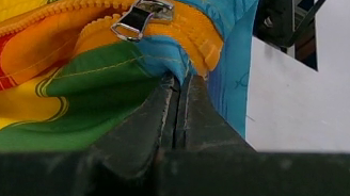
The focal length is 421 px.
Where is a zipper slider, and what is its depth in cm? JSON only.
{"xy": [140, 14], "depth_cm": 14.2}
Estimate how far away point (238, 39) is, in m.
0.179
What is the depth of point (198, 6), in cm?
15.0
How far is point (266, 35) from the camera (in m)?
0.447
